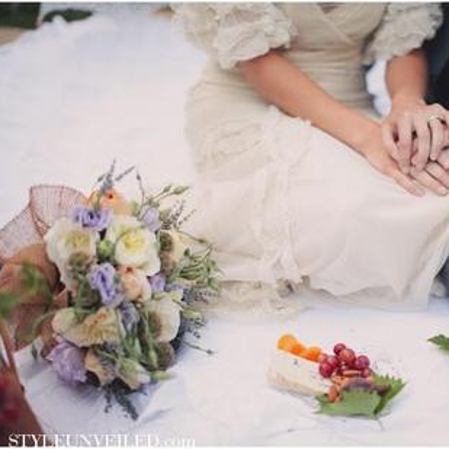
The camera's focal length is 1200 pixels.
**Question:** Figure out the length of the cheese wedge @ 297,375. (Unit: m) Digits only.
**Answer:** 0.09

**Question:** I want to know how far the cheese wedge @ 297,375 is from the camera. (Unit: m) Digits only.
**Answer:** 1.66

